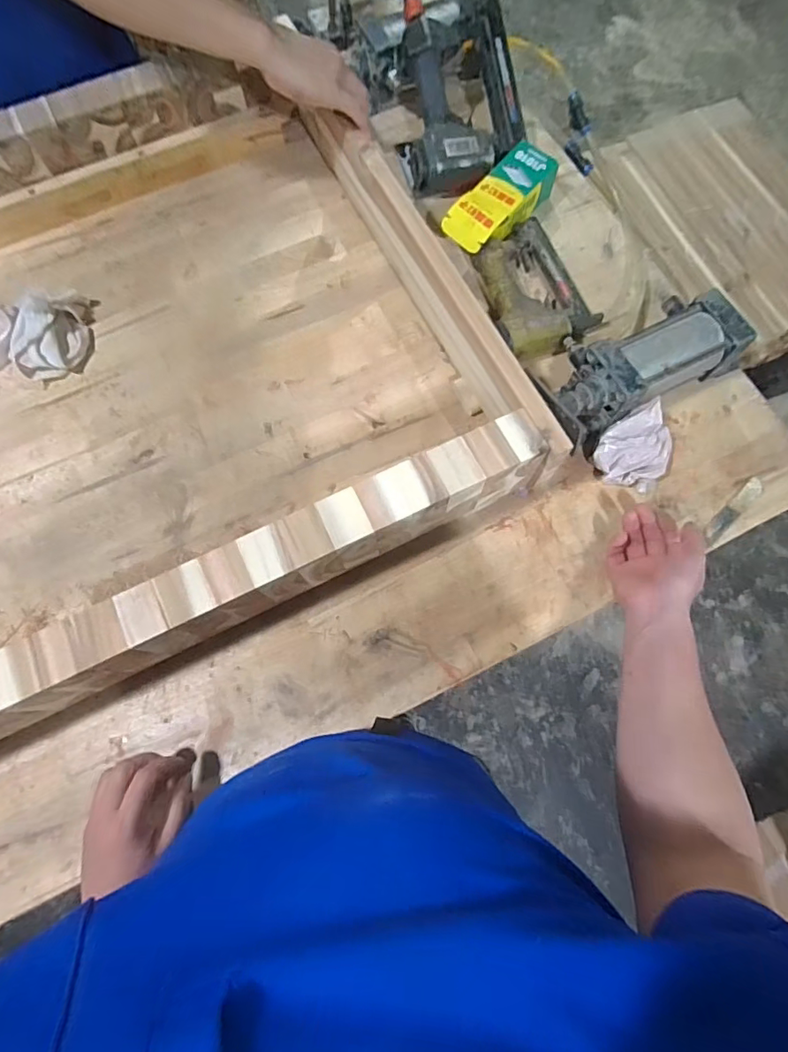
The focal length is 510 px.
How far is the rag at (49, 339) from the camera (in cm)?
63.9
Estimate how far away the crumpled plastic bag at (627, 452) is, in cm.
58.2
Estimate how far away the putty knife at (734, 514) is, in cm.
58.6
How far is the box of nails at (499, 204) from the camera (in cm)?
68.1
